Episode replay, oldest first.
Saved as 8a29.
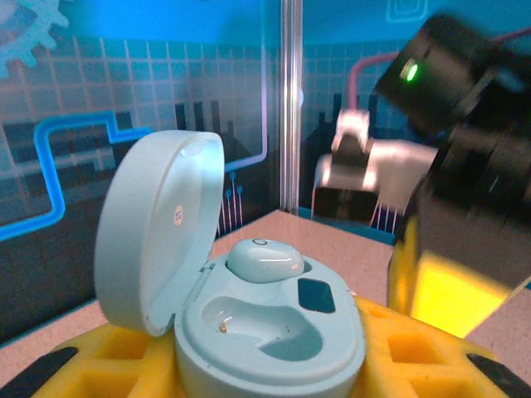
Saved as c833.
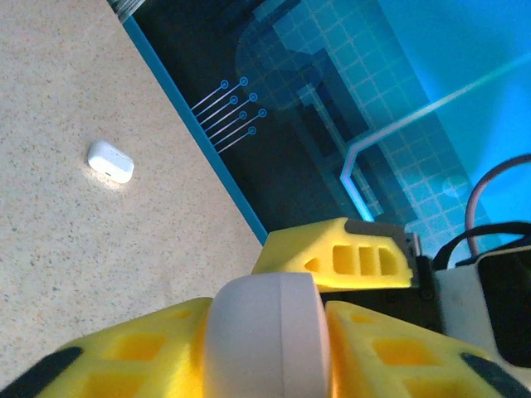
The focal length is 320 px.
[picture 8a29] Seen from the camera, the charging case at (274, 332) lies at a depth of 6.5 centimeters.
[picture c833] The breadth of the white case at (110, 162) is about 3.8 centimeters.
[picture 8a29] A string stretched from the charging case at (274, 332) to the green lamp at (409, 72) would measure 21.4 centimeters.
